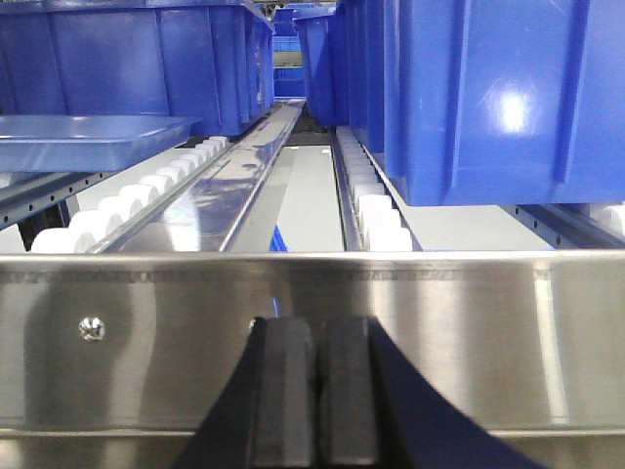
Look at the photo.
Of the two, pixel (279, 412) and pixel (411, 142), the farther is pixel (411, 142).
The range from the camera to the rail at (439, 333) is 186 millimetres.
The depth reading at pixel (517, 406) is 188 millimetres.
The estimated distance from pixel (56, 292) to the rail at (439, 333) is 145 millimetres.
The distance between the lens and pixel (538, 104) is 278 millimetres.
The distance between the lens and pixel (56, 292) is 178 millimetres.
